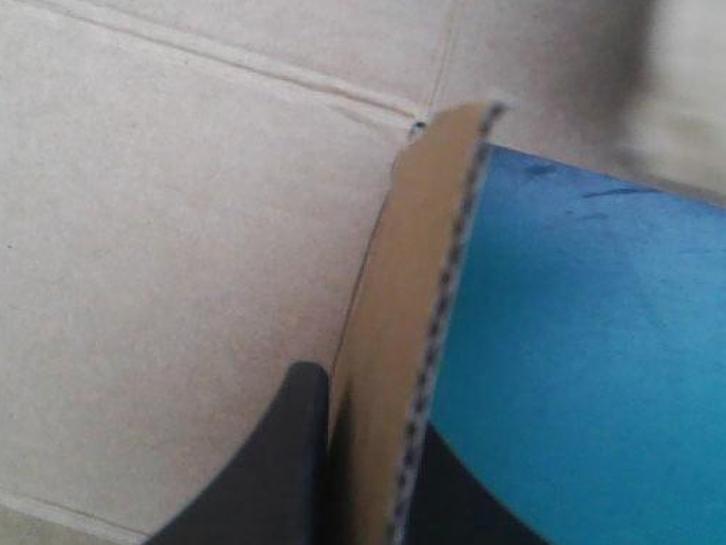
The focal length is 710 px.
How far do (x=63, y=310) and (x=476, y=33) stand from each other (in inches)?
4.61

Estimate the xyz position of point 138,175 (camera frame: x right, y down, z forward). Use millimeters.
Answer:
(-53, -23, 163)

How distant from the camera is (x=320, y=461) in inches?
3.64

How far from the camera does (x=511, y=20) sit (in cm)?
14.8

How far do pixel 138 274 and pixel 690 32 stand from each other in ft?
0.436

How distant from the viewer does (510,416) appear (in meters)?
0.170

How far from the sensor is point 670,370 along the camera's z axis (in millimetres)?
164

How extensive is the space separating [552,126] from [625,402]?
0.214ft

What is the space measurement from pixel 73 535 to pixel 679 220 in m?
0.168

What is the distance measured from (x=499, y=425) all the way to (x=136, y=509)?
95 mm

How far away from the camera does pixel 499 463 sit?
0.570ft

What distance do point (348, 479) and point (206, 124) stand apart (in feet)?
0.318

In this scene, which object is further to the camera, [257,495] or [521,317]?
[521,317]

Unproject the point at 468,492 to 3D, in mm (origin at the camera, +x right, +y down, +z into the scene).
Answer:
(12, 25, 82)

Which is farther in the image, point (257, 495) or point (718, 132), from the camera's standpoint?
point (718, 132)

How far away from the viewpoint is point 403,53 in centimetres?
15.1

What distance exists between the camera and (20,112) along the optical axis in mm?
161

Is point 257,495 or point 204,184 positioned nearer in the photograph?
point 257,495

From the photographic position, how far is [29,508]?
0.617 feet

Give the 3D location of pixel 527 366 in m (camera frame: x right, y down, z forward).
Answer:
(0.038, 0.021, 0.167)

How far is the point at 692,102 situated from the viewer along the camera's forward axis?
0.149 m
